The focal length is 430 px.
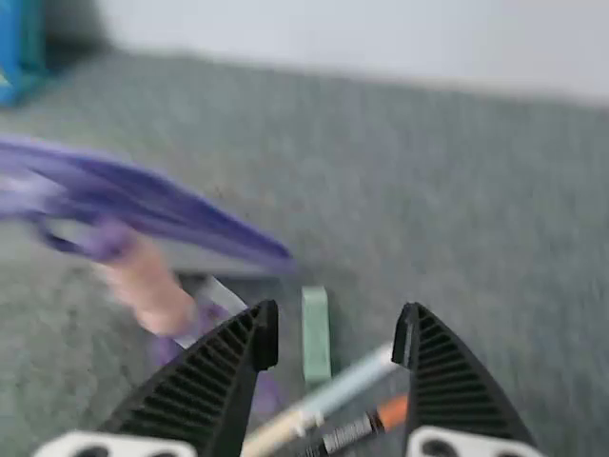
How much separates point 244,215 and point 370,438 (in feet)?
0.637

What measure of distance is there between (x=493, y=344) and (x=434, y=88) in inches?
11.42

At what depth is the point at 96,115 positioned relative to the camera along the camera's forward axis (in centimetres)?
45.4

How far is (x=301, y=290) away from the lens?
0.307 m

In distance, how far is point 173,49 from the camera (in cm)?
53.2

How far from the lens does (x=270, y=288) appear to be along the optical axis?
12.20 inches

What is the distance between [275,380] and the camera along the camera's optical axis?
0.268m

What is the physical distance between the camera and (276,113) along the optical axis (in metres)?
0.443

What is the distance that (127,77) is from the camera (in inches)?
19.61

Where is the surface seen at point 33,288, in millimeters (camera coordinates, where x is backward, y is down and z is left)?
(-319, 44, 208)

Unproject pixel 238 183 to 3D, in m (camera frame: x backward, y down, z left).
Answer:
(-0.381, -0.041, 0.067)

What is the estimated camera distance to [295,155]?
0.401 metres

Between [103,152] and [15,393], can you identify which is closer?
[15,393]

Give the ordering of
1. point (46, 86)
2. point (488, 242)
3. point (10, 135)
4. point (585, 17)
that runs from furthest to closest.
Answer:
point (46, 86) > point (10, 135) > point (585, 17) > point (488, 242)

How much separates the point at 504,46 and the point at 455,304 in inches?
11.02

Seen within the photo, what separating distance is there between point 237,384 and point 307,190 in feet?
0.936

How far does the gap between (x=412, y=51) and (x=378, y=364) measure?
0.334m

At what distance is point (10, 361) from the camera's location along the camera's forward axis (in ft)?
0.931

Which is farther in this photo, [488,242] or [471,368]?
[488,242]

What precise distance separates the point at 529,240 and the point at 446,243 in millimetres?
62

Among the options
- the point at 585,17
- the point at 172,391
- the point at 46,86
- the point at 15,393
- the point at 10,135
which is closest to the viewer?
the point at 172,391

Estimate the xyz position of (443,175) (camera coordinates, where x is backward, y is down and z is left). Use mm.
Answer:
(-376, -47, -114)

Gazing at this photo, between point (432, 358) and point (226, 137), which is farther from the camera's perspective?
point (226, 137)
